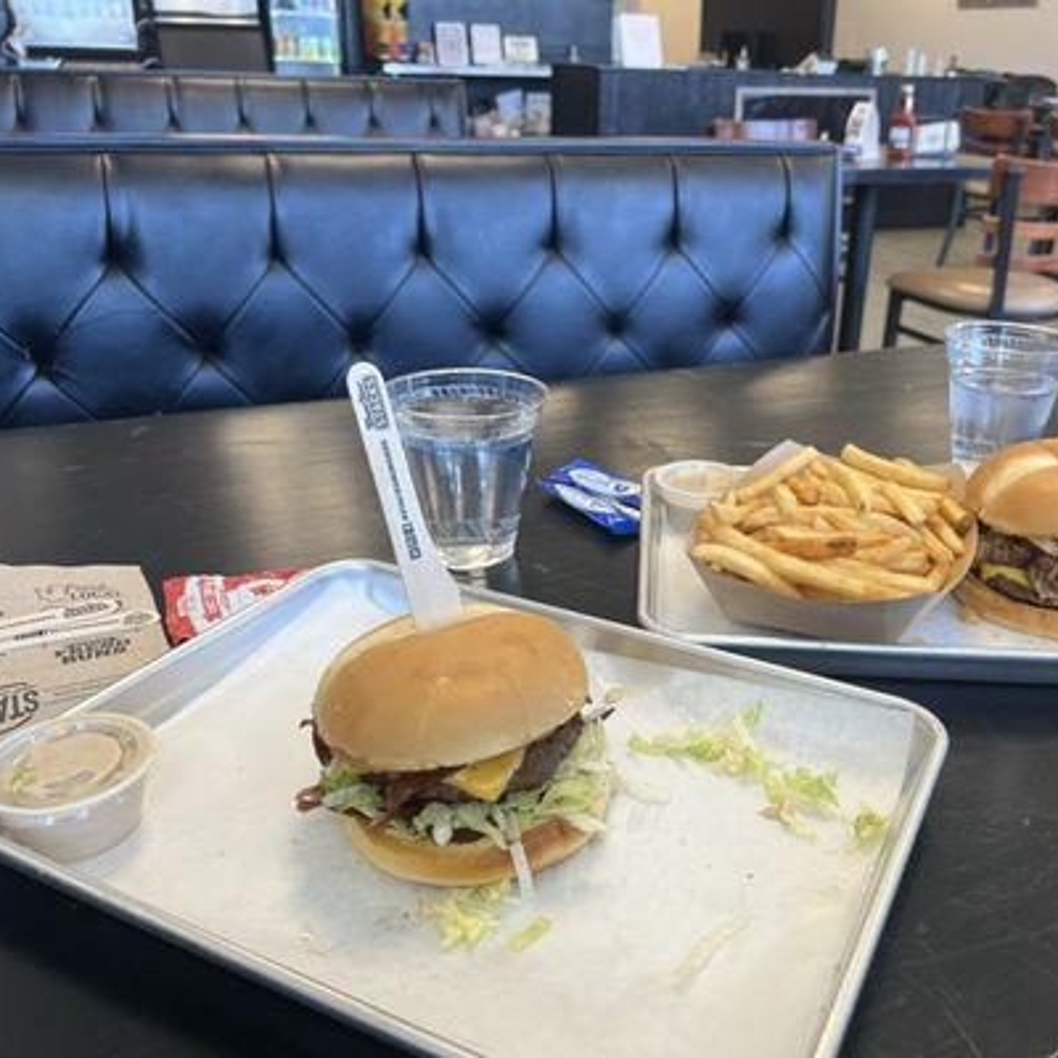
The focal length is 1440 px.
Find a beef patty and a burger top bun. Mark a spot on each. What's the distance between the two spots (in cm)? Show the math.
Beef patty: at (435, 778), depth ≈ 55.5 cm
Burger top bun: at (448, 691), depth ≈ 54.6 cm
Offset across the image ≈ 3.5 cm
Depth offset = 55.5 − 54.6 = 0.9 cm
Straight-line distance = √(offset across the image² + depth offset²) = √(3.5² + 0.9²) = 3.6 cm
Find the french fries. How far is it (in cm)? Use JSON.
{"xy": [837, 530], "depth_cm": 69.2}
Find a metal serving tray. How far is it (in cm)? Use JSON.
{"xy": [961, 649], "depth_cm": 66.0}
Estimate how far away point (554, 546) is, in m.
0.792
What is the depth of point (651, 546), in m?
0.775
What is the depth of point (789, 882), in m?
0.541
